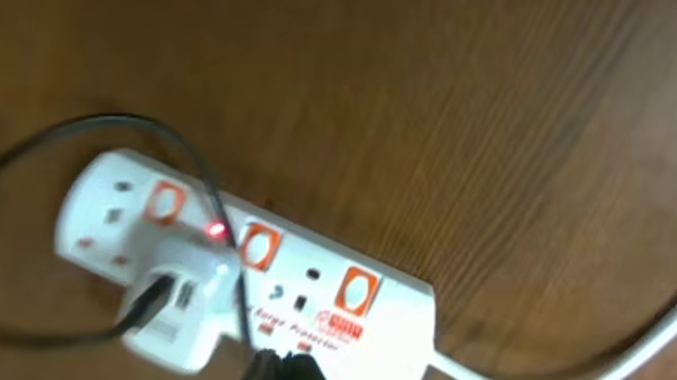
the point at (585, 51) compared to the point at (40, 242), nearer: point at (585, 51)
3D dist the point at (511, 52) to the point at (585, 51) (mm): 33
point-to-point distance the point at (101, 78)–the point at (620, 63) (mm): 264
range to the point at (620, 63) (mm): 271
depth to the point at (101, 78) (mm): 301
depth to the point at (511, 52) (mm): 275
the point at (573, 103) z-depth (mm): 278
the point at (528, 202) depth (from camera) (mm): 291
